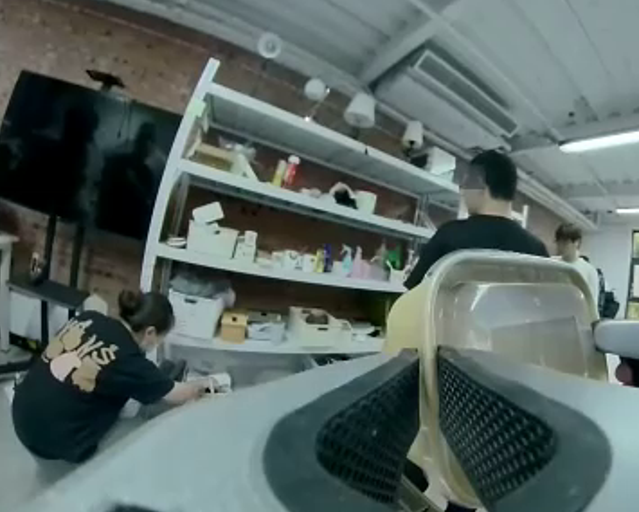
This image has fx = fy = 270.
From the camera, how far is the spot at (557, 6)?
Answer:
~2.4 feet.
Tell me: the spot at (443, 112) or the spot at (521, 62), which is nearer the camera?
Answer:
The spot at (521, 62).
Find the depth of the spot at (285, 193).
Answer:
~4.8 feet.
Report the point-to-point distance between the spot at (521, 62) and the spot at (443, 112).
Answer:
~2.5 feet.
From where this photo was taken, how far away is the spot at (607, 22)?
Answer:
~2.0 feet.
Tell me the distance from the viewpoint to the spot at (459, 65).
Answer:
~5.3 feet.
